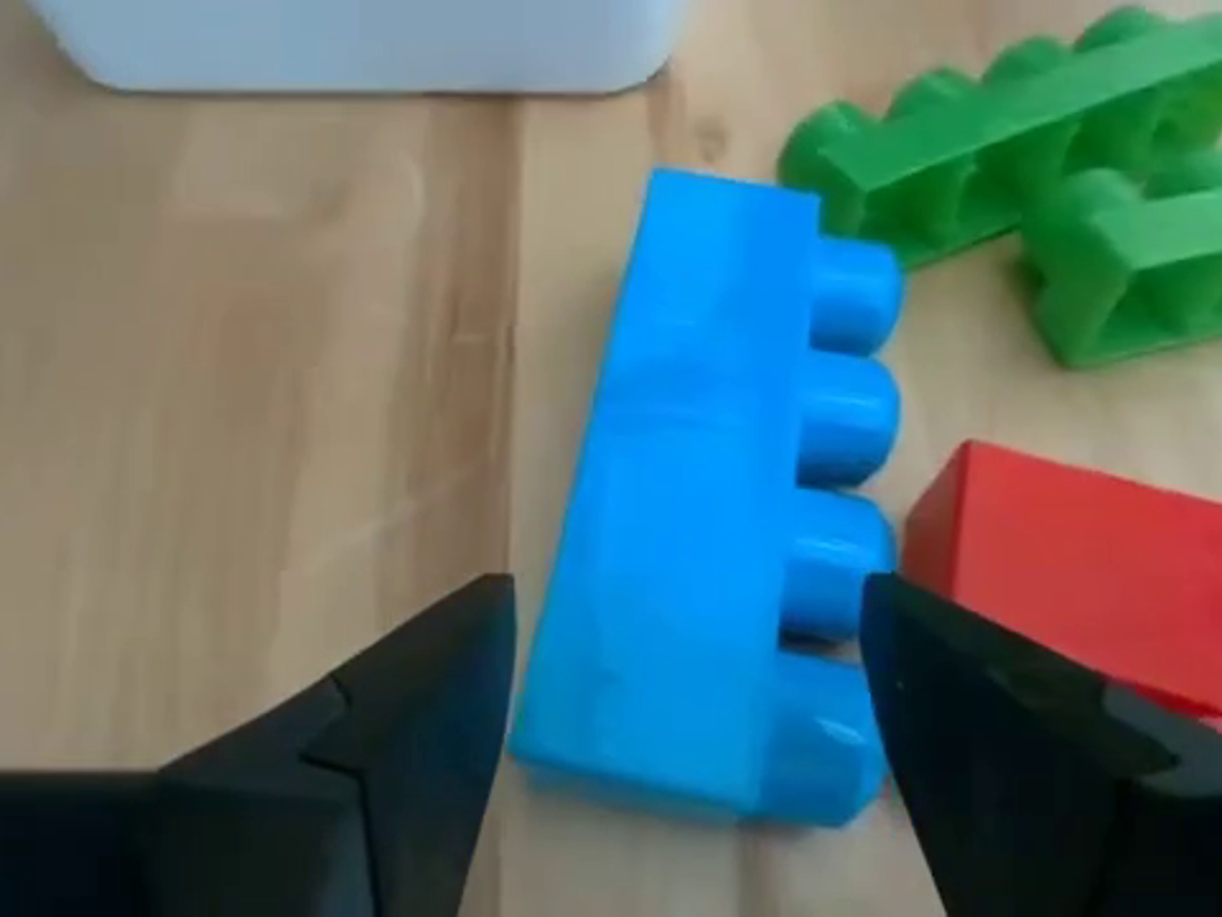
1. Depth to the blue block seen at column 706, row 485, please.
Approx. 14.2 cm
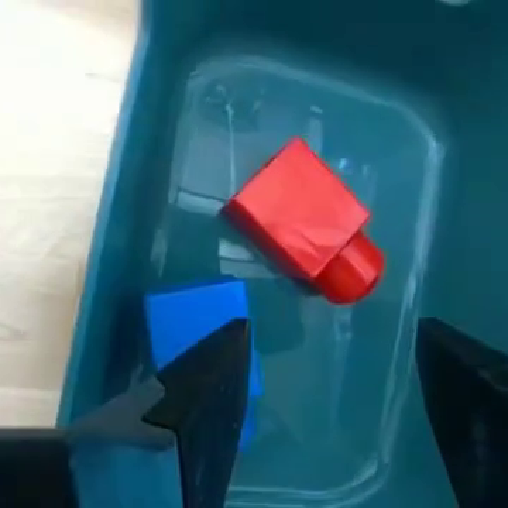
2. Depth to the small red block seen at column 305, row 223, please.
Approx. 15.0 cm
